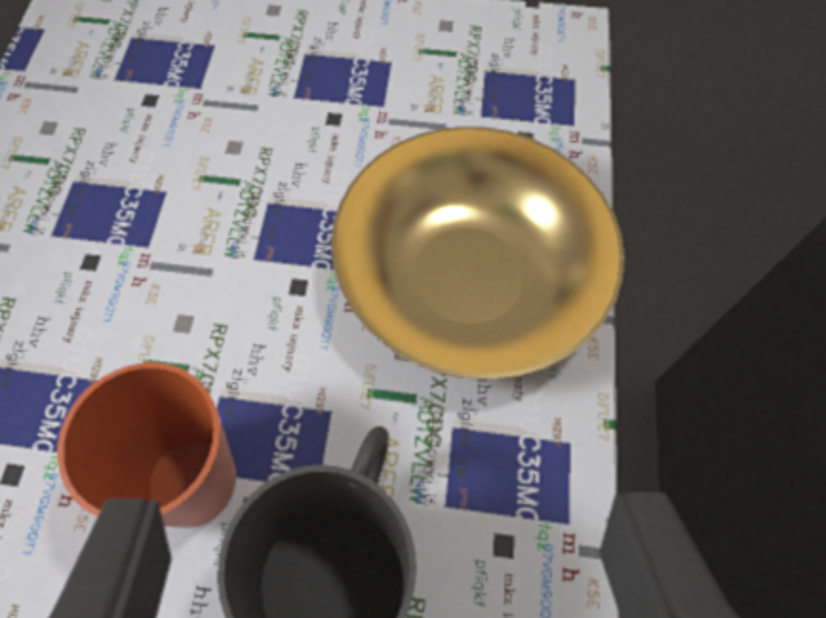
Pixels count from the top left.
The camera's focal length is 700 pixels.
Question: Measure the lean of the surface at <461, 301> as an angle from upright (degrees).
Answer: 90 degrees

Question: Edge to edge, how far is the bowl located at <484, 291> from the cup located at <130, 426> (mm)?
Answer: 104 millimeters

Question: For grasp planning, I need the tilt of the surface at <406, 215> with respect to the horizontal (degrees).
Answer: 33 degrees

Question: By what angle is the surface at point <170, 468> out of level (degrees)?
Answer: 0 degrees

